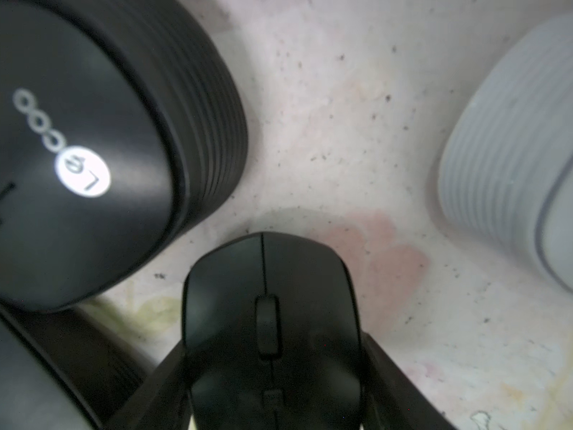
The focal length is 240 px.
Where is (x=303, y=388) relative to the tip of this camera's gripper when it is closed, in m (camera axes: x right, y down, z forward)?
(0.010, -0.002, -0.025)

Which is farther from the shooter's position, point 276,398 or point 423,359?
point 423,359

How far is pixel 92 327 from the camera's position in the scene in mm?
90

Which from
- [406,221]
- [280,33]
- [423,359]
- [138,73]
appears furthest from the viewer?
[423,359]

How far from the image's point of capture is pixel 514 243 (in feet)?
0.212

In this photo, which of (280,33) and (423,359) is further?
(423,359)

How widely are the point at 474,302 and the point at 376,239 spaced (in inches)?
1.97

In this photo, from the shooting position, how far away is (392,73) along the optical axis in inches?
2.81

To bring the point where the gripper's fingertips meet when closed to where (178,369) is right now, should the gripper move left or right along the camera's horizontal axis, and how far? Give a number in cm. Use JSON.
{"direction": "left", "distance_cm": 2.9}

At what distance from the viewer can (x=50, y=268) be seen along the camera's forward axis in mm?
57

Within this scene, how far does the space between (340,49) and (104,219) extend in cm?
7.3

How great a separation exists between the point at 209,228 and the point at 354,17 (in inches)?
2.86

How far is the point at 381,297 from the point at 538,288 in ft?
0.199

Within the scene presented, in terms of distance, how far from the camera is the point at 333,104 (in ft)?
0.239

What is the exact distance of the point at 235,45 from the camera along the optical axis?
66 millimetres

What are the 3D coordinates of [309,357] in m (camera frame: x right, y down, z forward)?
(0.006, 0.038, 0.071)

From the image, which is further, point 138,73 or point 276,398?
point 276,398

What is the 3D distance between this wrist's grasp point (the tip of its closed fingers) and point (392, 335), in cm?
5.0

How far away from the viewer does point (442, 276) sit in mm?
96

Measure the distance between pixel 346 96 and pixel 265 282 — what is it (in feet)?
0.185

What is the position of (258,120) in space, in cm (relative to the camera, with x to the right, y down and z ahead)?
(-0.9, -2.7, 7.3)

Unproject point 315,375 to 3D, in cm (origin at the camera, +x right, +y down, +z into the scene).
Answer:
(0.8, 4.3, 7.2)

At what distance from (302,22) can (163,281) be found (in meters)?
0.091

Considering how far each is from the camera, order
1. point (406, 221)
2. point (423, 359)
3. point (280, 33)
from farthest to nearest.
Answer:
point (423, 359) > point (406, 221) > point (280, 33)

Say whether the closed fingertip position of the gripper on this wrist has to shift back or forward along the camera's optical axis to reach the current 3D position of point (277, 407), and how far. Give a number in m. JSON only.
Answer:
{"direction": "back", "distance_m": 0.025}

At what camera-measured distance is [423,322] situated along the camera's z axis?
0.337ft

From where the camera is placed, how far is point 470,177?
2.65 inches
